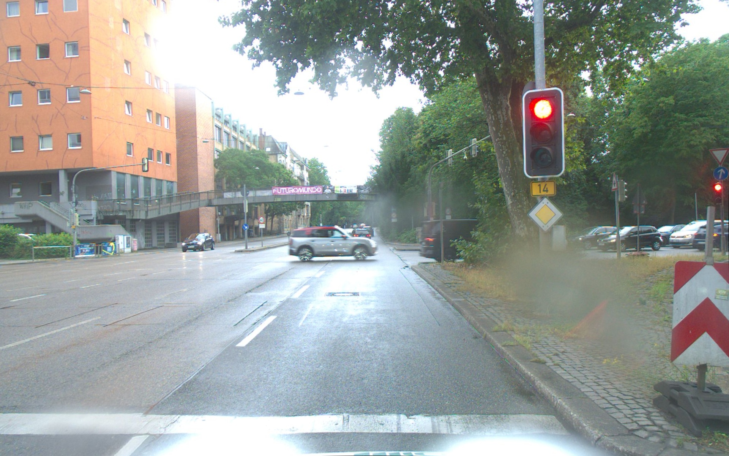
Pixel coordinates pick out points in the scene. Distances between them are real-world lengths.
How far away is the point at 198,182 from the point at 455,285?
67401mm

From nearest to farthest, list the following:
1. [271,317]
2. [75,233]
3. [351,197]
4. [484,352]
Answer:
[484,352] < [271,317] < [75,233] < [351,197]

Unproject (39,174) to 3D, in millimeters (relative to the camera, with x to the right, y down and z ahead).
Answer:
(-31480, -4536, 58317)

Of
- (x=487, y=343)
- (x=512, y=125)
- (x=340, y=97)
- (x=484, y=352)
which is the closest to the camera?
(x=484, y=352)

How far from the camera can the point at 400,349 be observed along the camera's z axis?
786 centimetres

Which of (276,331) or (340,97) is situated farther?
(340,97)

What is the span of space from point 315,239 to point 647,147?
40003mm

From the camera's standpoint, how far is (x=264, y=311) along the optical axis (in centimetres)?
1157

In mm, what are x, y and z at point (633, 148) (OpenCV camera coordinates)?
(25929, -7127, 60525)

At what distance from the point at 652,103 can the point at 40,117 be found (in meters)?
56.2

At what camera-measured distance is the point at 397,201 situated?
206 feet

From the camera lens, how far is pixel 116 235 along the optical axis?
175ft

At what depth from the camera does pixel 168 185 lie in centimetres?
6987

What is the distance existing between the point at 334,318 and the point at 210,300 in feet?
13.3

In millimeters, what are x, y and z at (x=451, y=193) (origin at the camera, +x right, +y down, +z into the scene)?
(8967, -3249, 68185)

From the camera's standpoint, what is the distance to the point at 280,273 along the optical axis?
72.1ft

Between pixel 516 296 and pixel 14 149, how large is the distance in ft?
188

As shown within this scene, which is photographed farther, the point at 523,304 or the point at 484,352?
the point at 523,304

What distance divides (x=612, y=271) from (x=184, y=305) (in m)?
12.5

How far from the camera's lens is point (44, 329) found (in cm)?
966

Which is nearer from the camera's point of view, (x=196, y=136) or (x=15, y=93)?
(x=15, y=93)

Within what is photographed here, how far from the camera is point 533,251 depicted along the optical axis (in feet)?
71.8

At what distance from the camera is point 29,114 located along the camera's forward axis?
5602 centimetres
